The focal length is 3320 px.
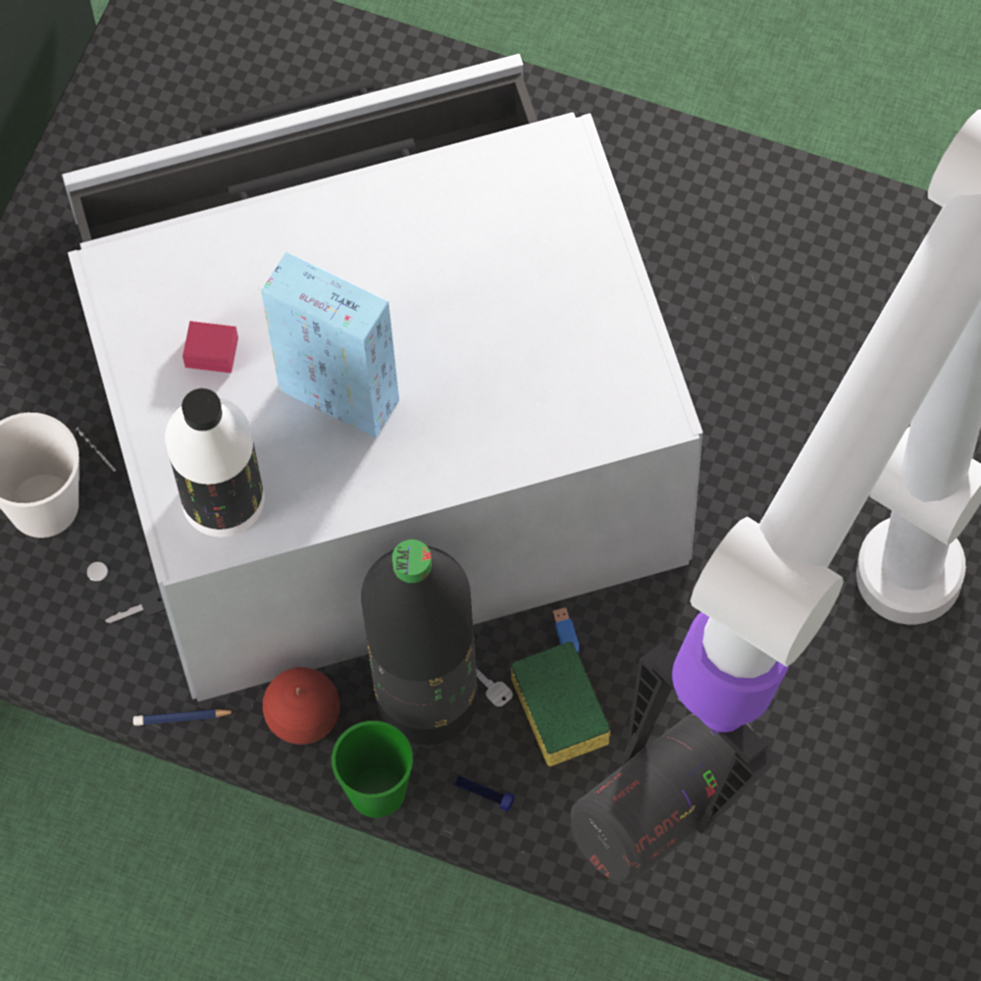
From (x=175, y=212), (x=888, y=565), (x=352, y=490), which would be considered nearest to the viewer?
(x=352, y=490)

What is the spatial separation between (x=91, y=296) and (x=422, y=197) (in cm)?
28.6

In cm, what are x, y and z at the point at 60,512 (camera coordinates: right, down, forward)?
(-37.4, 1.9, 289.0)

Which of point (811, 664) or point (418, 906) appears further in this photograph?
point (418, 906)

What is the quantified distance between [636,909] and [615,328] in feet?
1.61

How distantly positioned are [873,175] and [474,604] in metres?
0.58

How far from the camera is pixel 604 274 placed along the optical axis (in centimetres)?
273.5

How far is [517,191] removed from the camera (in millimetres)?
2768

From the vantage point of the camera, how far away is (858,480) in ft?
7.25

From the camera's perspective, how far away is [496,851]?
2.81 m

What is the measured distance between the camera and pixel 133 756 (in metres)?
3.65

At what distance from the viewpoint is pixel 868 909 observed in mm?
2783

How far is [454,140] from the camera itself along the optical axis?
121.24 inches

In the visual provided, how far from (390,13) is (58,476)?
1.24m

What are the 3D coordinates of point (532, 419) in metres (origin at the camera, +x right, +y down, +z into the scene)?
(0.034, -0.057, 2.683)

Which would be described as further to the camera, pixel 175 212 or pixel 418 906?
pixel 418 906

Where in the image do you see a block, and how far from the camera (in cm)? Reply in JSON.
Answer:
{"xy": [210, 346], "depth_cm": 268.9}

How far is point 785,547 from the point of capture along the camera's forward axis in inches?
86.62

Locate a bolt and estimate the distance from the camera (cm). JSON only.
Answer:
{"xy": [486, 793], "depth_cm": 282.1}
